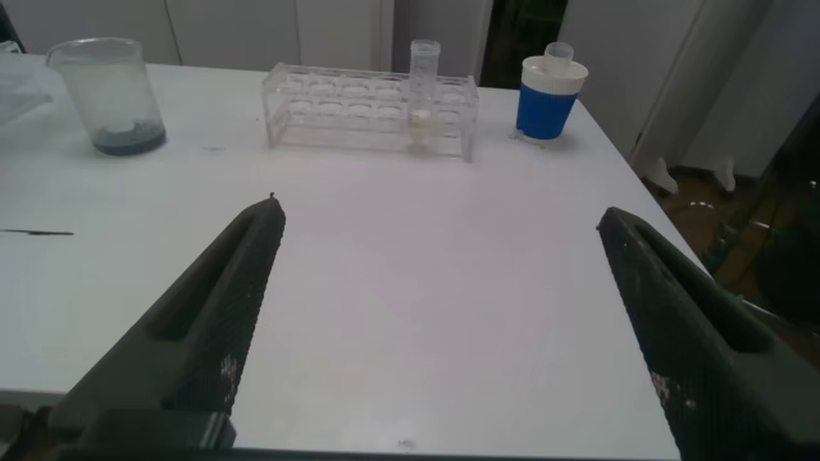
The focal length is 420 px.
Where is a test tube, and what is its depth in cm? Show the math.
Location: (426, 49)
Edge pixels: (421, 124), (426, 39)
Apparent size = sqrt((426 - 421)^2 + (124 - 39)^2) = 85 px
Real size: about 8.8 cm
Distance from the camera = focal length * real size / apparent size = 420 * 8.8 / 85 = 43.5 cm
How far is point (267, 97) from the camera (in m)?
0.457
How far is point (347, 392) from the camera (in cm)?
26.2
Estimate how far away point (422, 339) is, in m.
0.295
